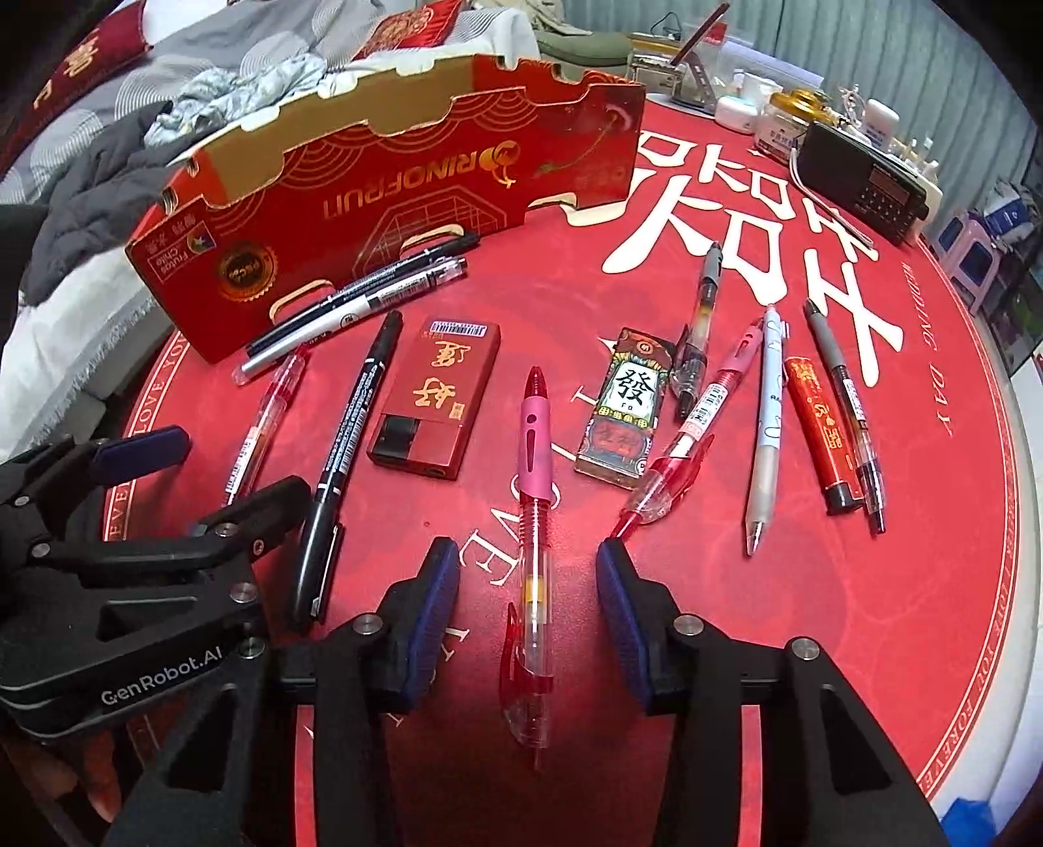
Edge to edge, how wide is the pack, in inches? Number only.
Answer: 0.9
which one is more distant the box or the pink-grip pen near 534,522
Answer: box
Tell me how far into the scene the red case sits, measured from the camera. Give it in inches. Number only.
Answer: 5.6
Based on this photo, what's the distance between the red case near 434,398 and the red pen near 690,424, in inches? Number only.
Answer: 3.7
